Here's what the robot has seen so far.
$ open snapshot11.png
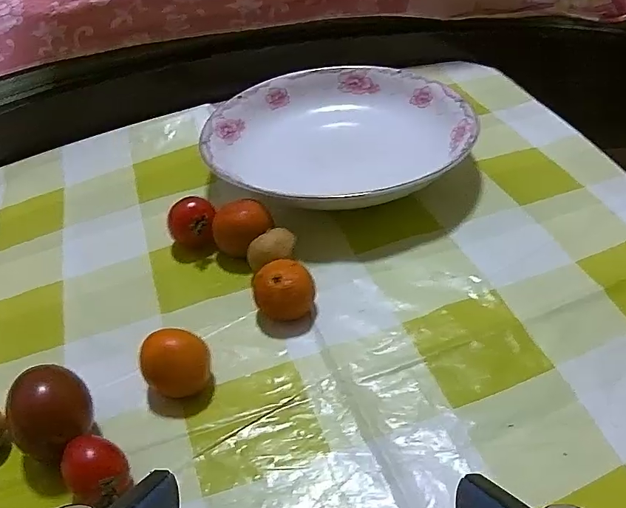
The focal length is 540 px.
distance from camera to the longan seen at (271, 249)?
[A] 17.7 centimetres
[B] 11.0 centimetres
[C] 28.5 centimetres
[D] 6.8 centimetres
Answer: C
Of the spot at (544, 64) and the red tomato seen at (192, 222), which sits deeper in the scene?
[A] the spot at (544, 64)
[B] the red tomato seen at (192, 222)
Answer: A
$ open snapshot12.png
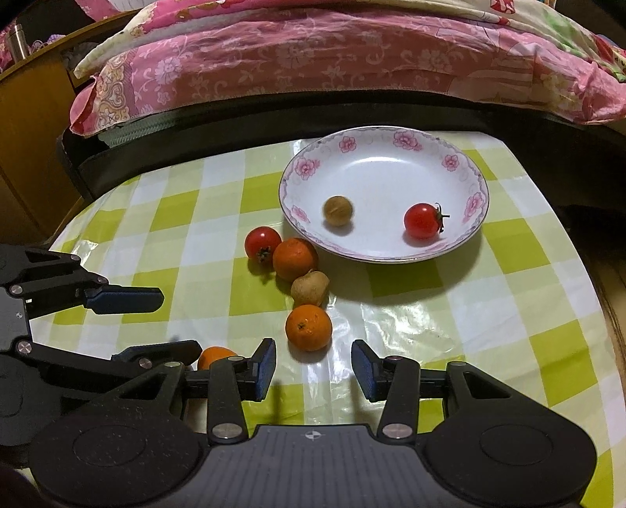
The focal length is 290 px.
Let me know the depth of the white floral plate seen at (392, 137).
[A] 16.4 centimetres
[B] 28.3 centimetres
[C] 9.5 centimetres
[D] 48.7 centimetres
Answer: B
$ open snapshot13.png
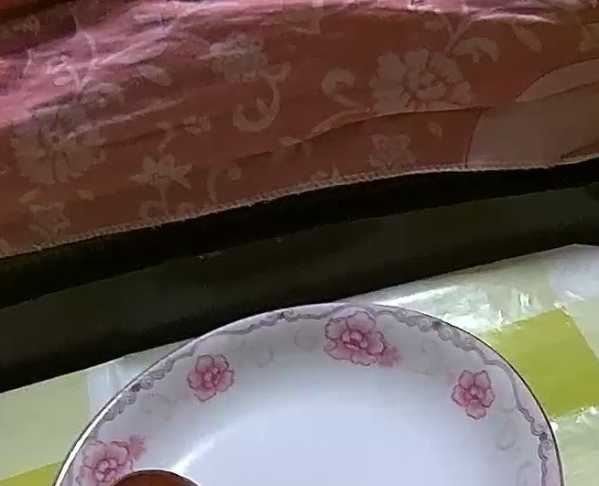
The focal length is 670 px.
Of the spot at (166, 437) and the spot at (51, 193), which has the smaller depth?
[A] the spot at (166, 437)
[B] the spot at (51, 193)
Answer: A
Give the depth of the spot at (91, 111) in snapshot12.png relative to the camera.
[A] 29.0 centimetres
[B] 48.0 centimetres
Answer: A
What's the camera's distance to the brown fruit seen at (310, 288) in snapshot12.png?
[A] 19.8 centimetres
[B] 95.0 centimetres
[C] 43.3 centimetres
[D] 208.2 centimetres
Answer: A
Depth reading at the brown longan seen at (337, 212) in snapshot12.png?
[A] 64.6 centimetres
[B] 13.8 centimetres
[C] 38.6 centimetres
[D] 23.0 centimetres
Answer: D
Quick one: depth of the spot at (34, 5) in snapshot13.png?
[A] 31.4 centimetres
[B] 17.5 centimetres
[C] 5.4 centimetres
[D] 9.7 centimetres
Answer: A
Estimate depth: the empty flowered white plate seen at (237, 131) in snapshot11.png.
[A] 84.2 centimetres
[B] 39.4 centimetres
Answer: B
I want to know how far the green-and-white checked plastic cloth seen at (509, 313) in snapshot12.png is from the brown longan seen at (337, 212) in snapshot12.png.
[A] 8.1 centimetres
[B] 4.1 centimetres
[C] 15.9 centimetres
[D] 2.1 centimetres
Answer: C
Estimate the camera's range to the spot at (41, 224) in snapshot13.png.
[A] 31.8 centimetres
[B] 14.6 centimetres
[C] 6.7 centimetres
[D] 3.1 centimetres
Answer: A
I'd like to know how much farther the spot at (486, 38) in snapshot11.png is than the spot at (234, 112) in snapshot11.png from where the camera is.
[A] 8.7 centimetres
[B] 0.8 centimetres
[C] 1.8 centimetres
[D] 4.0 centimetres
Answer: A
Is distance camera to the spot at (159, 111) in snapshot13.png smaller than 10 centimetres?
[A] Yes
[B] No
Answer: B
